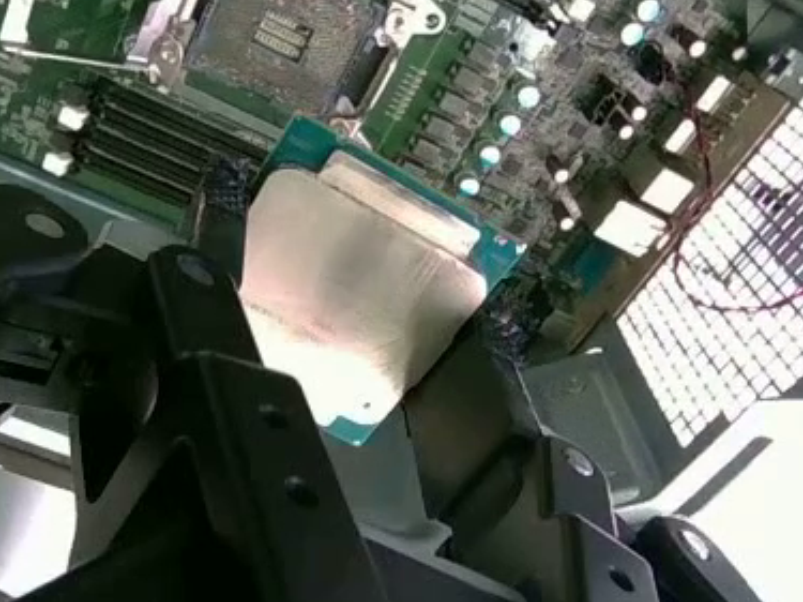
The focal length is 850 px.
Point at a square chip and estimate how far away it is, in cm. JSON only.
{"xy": [288, 33], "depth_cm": 31.0}
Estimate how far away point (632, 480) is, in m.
0.273
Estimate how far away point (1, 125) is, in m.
0.334
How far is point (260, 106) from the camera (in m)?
0.325
